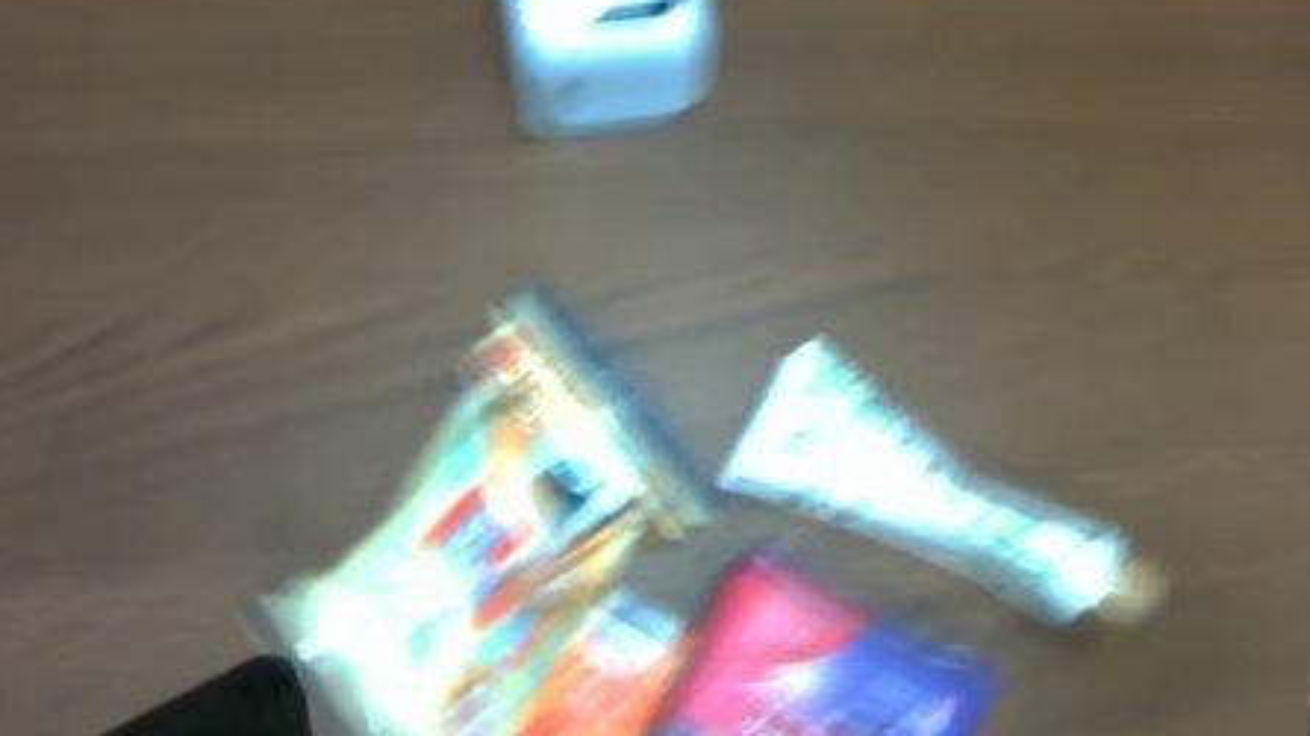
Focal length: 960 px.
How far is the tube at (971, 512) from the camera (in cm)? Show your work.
Physical size ≈ 24.1 cm
Edge pixels: (761, 407), (1156, 604)
Size in pixels = √((1156 − 761)² + (604 − 407)²) = 441 px
Depth = focal length × physical size ÷ size in pixels = 960 × 24.1 ÷ 441 = 52.5 cm
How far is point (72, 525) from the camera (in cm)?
42.1
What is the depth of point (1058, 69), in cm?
59.3
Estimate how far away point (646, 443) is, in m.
0.437
